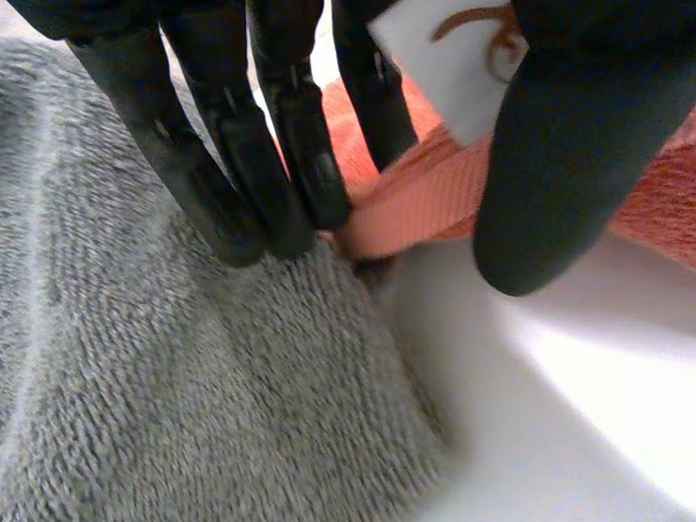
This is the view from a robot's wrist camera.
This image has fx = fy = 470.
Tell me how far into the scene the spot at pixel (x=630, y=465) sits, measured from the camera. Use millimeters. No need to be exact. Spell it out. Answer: one hundred eighteen millimetres
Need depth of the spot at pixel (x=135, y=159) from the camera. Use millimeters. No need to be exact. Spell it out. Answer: one hundred fifty millimetres
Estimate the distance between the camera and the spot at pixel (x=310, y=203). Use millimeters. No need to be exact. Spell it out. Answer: one hundred twenty-six millimetres
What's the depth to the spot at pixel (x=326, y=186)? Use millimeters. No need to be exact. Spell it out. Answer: one hundred twenty-five millimetres
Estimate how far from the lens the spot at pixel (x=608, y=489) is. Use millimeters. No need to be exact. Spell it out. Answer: one hundred seventeen millimetres
